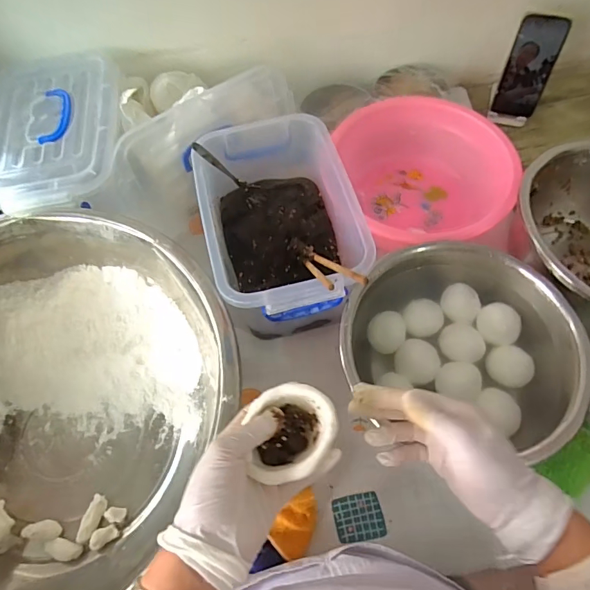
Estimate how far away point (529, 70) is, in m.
0.710
